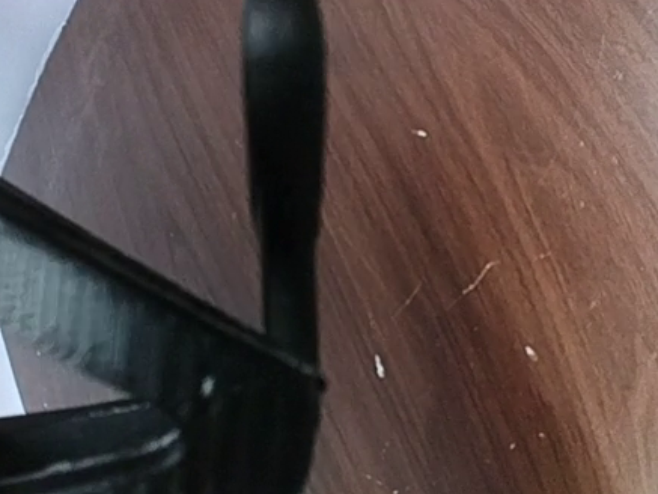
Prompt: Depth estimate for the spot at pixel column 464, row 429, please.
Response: ~18.0 centimetres

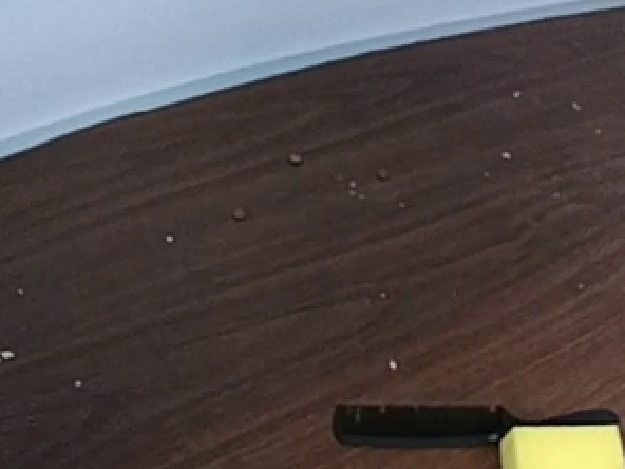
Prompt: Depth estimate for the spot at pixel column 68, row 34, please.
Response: ~52.5 centimetres

